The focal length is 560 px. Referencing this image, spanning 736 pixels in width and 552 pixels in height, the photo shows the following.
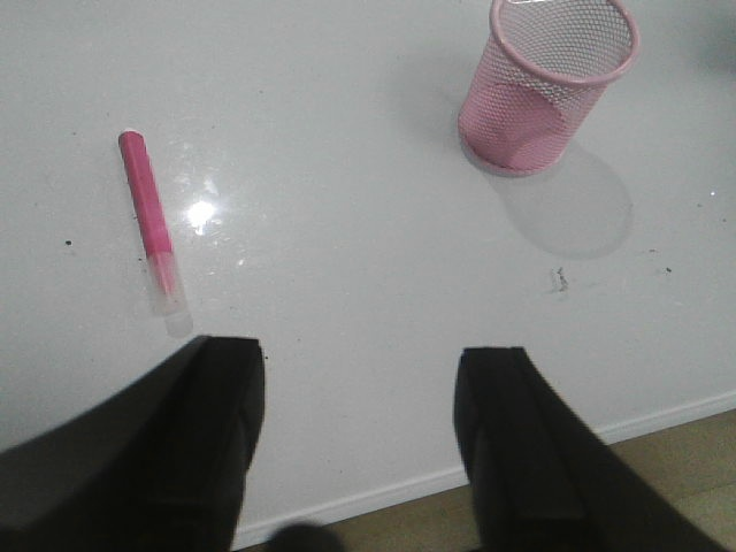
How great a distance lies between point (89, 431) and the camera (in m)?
0.079

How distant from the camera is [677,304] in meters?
0.371

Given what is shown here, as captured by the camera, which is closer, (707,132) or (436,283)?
(436,283)

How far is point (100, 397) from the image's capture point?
315mm

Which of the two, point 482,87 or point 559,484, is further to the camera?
point 482,87

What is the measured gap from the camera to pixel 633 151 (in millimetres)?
422

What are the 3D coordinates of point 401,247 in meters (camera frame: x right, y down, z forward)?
(0.022, -0.002, 0.372)

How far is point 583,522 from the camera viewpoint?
0.237 feet

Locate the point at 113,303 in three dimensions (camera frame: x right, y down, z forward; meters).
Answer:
(-0.153, 0.031, 0.339)

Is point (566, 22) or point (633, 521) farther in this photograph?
point (566, 22)

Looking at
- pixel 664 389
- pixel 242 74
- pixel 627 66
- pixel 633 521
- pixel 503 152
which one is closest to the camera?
pixel 633 521

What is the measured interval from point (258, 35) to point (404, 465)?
13.06 inches

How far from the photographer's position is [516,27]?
0.353 meters

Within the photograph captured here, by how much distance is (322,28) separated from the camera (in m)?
0.451

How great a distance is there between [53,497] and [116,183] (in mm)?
343

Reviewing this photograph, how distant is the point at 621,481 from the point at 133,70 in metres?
0.430

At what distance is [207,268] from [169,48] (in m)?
0.187

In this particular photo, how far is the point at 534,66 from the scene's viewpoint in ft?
1.028

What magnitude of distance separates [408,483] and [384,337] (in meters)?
0.083

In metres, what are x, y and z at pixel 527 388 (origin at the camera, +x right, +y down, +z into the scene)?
(0.027, 0.024, 0.098)

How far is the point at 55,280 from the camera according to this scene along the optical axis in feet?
1.123

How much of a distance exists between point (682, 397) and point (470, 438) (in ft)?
1.003

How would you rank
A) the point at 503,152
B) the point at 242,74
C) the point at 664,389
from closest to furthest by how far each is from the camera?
1. the point at 664,389
2. the point at 503,152
3. the point at 242,74
